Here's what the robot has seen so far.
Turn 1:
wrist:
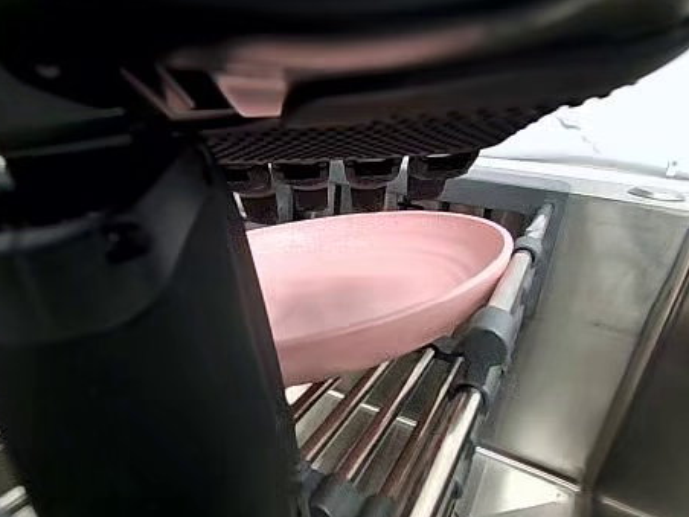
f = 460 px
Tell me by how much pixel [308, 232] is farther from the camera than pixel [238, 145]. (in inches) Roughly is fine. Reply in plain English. Close to 8 in.
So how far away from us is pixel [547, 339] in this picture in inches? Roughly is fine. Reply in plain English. That's 11 in.
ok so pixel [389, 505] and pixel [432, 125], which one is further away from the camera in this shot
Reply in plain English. Pixel [389, 505] is further away.
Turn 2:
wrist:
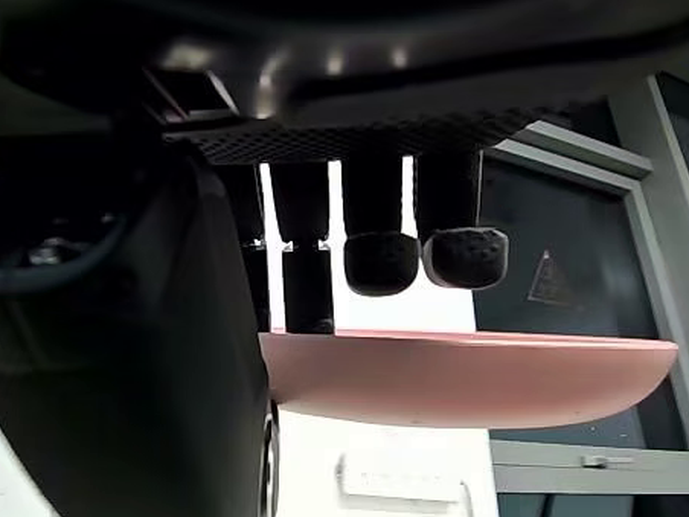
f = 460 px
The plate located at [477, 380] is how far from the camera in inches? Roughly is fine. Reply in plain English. The camera is 4 in from the plate located at [477, 380].
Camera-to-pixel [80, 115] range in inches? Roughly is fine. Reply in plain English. I'd estimate 2 in.
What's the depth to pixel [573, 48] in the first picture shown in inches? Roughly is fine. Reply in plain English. Its depth is about 2 in.
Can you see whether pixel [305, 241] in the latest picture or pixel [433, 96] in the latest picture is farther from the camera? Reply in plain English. Pixel [305, 241] in the latest picture is more distant.
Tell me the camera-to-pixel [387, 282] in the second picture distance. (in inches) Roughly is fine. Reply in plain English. Around 5 in.
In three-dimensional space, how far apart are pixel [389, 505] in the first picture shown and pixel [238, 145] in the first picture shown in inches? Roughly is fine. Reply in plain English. Looks like 3 in.
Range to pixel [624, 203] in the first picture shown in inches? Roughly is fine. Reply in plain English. Approximately 10 in.
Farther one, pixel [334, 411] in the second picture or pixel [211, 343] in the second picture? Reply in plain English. Pixel [334, 411] in the second picture is further away.
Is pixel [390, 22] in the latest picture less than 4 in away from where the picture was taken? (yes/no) Yes
